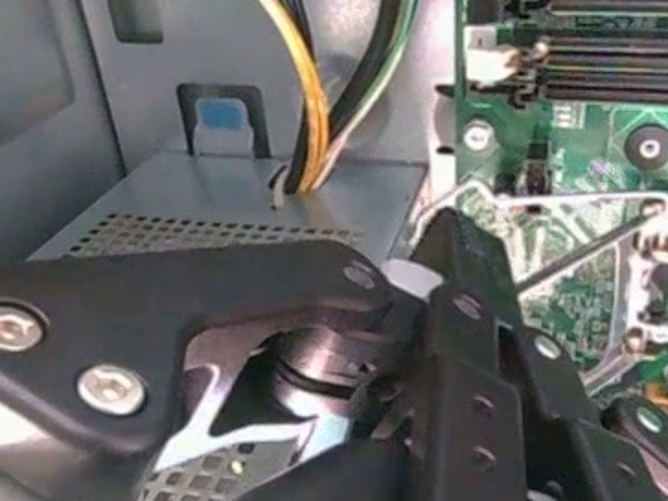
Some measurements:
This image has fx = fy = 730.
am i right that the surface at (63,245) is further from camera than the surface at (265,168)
no
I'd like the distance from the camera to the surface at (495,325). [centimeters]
Looks like 12.1 cm.
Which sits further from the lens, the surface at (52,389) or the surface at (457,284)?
The farther one is the surface at (457,284).
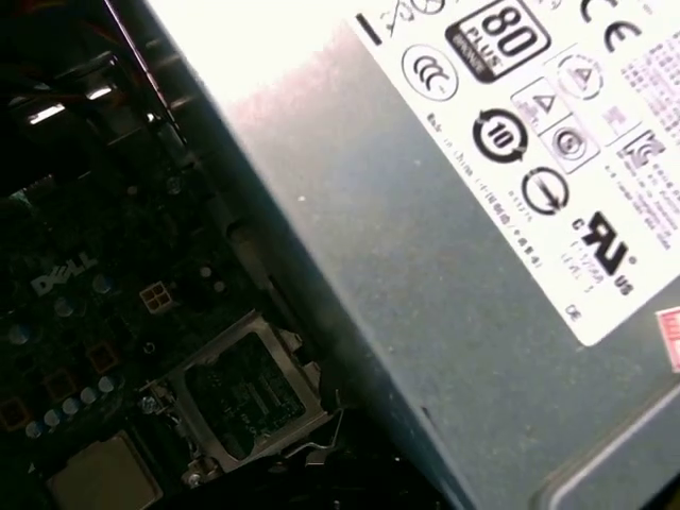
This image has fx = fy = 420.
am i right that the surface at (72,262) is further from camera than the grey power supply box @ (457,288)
yes
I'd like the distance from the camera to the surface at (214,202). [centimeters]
Looks like 19.4 cm.
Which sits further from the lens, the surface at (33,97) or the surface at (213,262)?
The farther one is the surface at (213,262).
